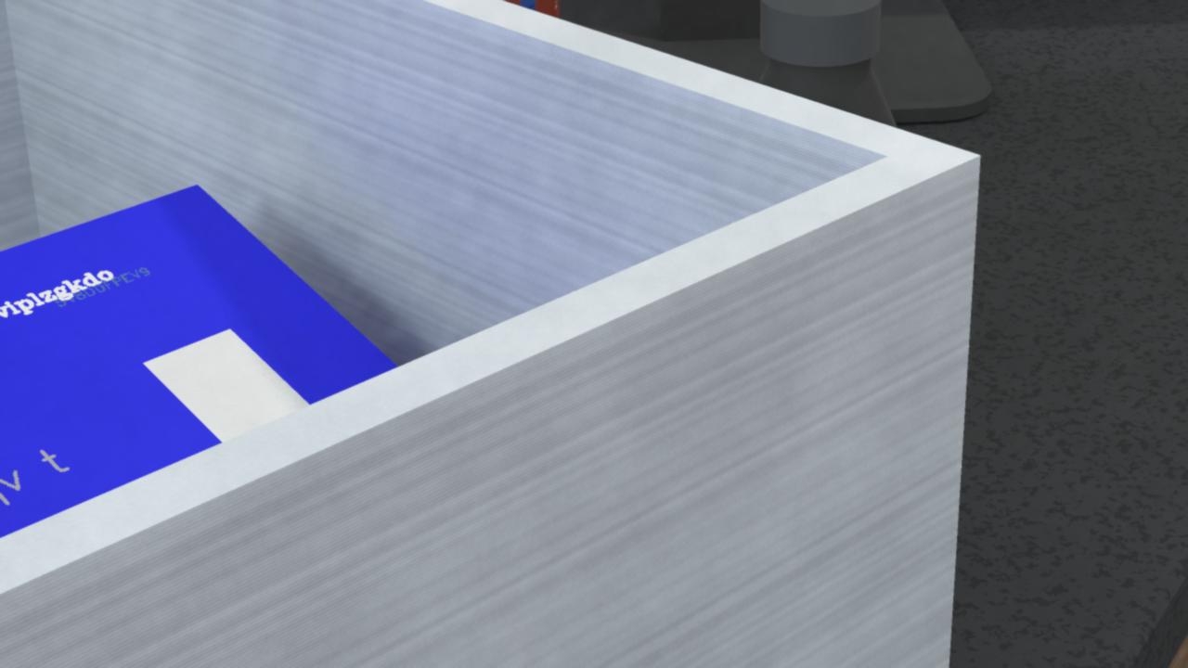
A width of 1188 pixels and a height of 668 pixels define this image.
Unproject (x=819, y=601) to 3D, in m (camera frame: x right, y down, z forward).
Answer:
(0.048, 0.057, 0.464)

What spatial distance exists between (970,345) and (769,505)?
32.0cm

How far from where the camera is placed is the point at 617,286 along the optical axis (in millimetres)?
400

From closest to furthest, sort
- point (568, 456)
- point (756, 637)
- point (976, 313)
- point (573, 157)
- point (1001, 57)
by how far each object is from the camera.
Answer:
1. point (568, 456)
2. point (756, 637)
3. point (573, 157)
4. point (976, 313)
5. point (1001, 57)

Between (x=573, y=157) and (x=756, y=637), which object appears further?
(x=573, y=157)

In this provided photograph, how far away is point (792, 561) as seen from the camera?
451mm

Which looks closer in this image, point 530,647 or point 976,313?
point 530,647

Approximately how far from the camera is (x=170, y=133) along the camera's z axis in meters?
0.67

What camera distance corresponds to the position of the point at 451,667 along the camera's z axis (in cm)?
38.8

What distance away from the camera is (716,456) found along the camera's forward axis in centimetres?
42.2

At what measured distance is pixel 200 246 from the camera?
0.59 meters

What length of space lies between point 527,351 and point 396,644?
0.06 meters

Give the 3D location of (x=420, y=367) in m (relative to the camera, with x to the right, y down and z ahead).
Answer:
(-0.030, 0.006, 0.373)

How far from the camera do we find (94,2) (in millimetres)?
676

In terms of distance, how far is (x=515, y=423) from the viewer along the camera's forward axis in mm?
379

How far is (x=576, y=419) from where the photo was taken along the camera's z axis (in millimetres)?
390

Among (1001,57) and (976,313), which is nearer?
(976,313)

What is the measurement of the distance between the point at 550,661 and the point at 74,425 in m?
0.17

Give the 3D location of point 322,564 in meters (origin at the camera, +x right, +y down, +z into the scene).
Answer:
(-0.044, 0.038, 0.357)

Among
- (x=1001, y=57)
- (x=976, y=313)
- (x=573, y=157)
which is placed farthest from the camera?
(x=1001, y=57)

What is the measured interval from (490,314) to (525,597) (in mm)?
188

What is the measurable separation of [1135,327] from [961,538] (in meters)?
0.15

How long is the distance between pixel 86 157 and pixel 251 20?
0.12 m
